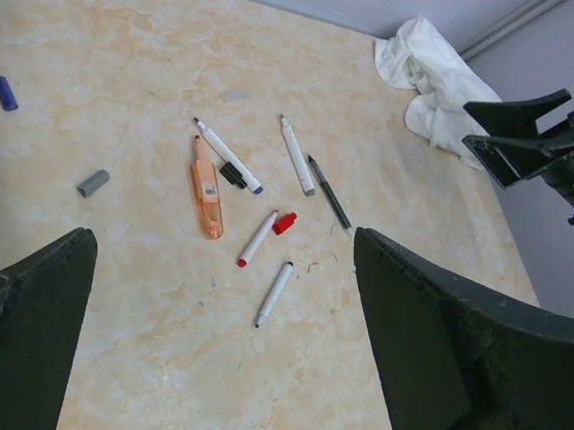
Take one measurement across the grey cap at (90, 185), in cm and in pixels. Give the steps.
Actual size ≈ 3.3 cm
Edges: (80, 194), (107, 171)
Size in the image = √((107 − 80)² + (194 − 171)²) = 35 px
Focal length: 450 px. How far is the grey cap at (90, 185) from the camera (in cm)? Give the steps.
Distance = focal length × actual size ÷ size in the image = 450 × 3.3 ÷ 35 = 42.4 cm
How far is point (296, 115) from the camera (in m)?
0.599
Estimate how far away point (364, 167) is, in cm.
62.8
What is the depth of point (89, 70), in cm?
46.3
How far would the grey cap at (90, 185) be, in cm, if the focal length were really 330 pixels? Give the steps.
Distance = focal length × actual size ÷ size in the image = 330 × 3.3 ÷ 35 = 31.1 cm
